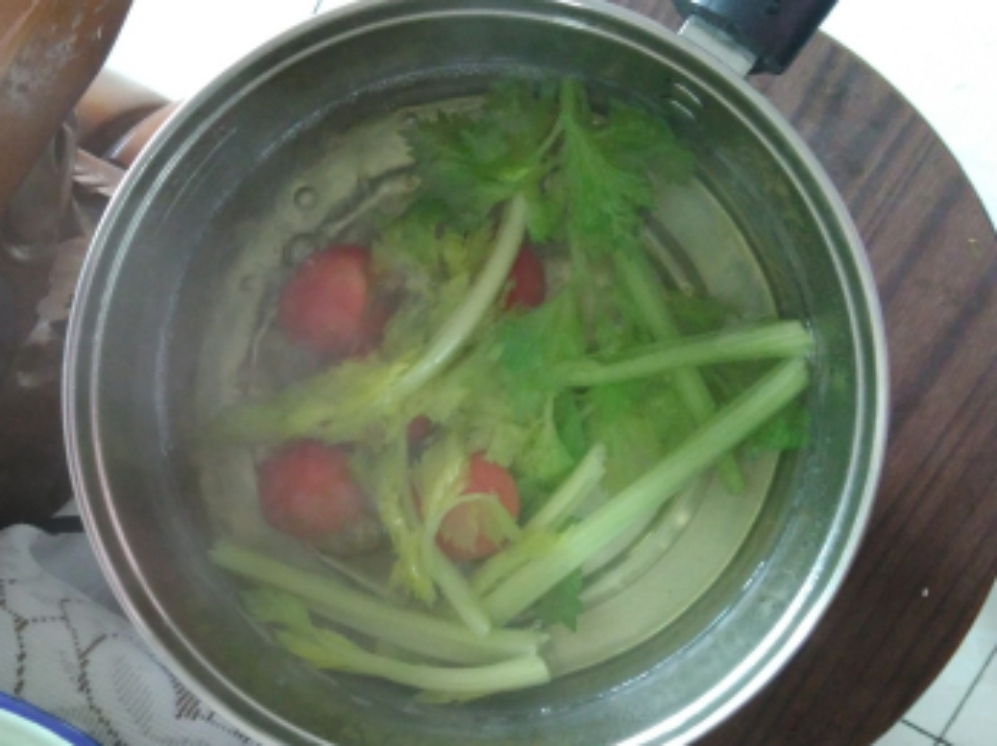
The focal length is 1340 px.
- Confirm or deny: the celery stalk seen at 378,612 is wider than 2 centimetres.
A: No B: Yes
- A
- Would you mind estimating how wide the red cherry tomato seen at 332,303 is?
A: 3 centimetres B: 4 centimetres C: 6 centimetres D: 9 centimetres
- A
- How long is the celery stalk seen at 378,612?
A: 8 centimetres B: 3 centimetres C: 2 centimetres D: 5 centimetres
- A
